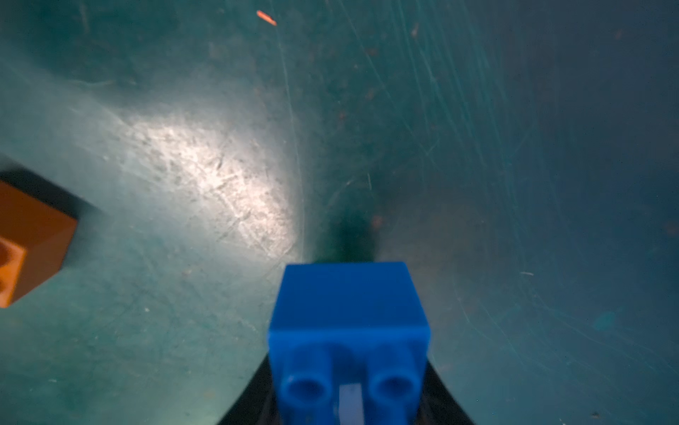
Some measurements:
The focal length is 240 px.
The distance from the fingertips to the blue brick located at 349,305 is 3.9 cm.
